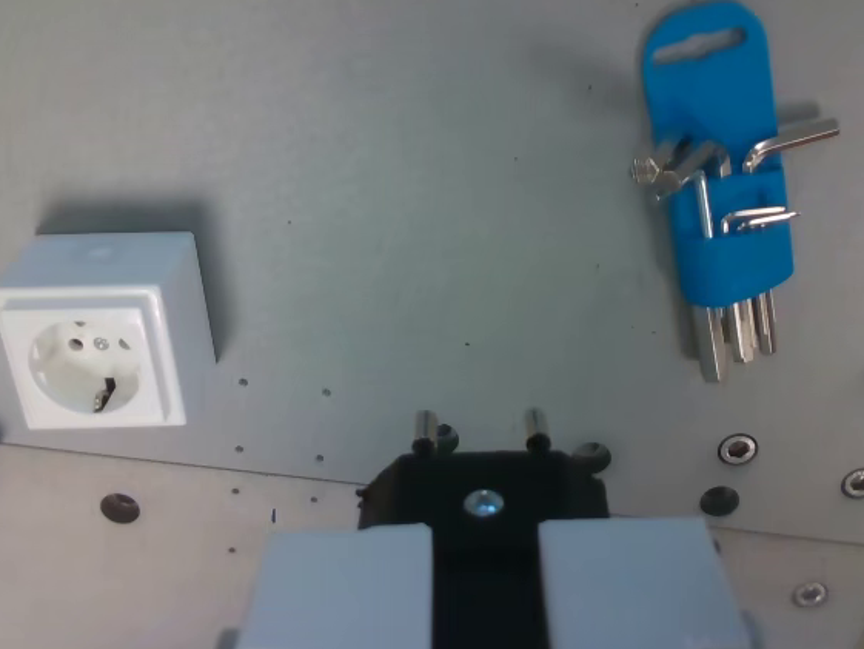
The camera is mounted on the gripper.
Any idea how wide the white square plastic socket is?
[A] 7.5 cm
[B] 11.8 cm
A
